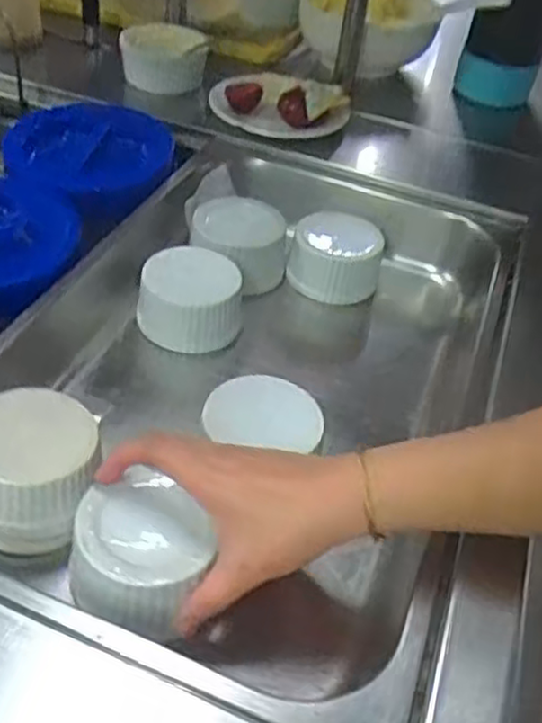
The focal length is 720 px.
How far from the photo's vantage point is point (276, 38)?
35.51 inches

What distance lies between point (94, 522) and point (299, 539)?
11.8 centimetres

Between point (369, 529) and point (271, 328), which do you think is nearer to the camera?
point (369, 529)

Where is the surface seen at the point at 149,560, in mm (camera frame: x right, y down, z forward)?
(-66, 108, 388)

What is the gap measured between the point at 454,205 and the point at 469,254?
4.8cm

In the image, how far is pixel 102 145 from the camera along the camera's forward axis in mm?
682

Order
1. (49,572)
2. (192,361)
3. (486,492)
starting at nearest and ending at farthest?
(486,492) → (49,572) → (192,361)

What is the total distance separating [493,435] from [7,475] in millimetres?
262

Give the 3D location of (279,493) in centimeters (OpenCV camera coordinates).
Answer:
(0.4, 6.9, 37.8)

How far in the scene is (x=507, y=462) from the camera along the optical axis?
0.360 metres

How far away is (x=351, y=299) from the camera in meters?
0.650

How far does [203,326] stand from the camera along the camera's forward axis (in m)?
0.566

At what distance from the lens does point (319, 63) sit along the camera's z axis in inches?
34.77

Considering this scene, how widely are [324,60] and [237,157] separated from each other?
24.1 cm

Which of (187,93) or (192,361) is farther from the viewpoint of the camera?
(187,93)

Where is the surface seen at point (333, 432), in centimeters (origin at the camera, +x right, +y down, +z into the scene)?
(4.7, 5.4, 54.7)

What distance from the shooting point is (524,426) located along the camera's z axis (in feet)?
1.198

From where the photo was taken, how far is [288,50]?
2.975ft

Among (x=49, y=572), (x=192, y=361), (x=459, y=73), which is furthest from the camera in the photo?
(x=459, y=73)

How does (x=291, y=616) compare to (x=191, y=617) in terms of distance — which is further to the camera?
(x=291, y=616)

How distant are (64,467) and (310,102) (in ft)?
1.538

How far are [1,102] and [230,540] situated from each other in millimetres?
622

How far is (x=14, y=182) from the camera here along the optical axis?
2.015ft
